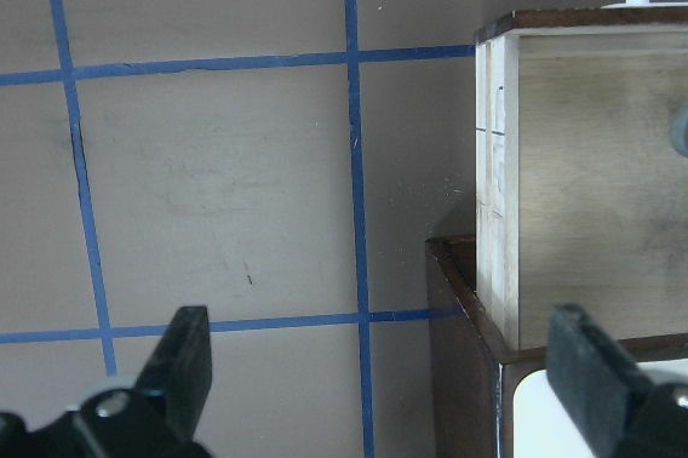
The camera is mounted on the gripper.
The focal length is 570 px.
- the scissors at pixel (687, 144) above/below tool axis (wrist cam): Up by 1.2 centimeters.
- the scissors at pixel (687, 144) horizontal side vs hand: Right.
- the scissors at pixel (687, 144) forward distance from tips along the gripper's axis: 22.6 centimeters.
